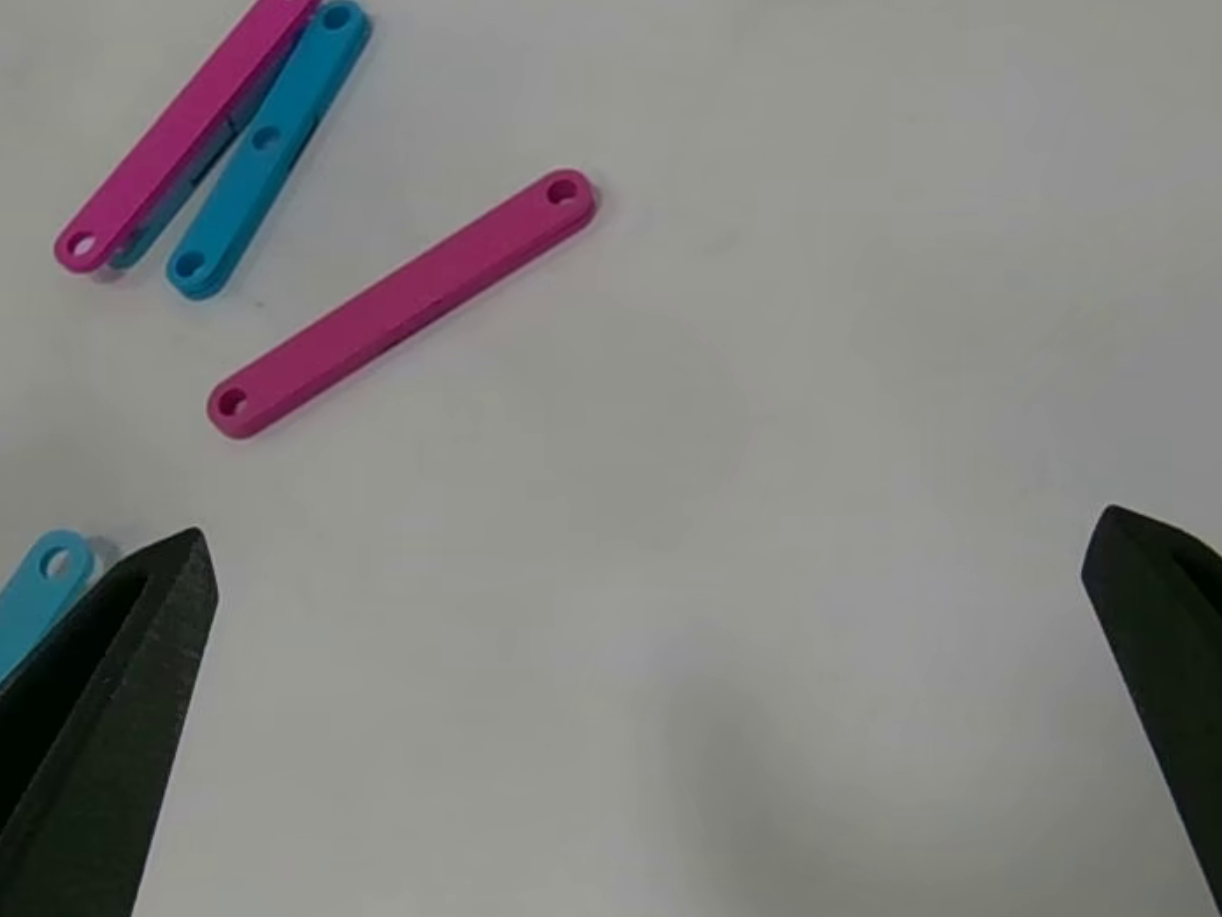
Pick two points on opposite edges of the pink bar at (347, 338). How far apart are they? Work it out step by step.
Actual size ≈ 12.7 cm
Edges: (215, 422), (590, 185)
Size in pixels = √((590 − 215)² + (422 − 185)²) = 444 px
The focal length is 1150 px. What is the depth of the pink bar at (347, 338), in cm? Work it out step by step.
Distance from the camera = focal length × actual size ÷ size in pixels = 1150 × 12.7 ÷ 444 = 32.9 cm
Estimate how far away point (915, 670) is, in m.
0.263
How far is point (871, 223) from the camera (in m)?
0.311
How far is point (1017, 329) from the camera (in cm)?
29.0
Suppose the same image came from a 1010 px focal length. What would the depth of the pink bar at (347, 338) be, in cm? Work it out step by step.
Distance from the camera = focal length × actual size ÷ size in pixels = 1010 × 12.7 ÷ 444 = 28.9 cm
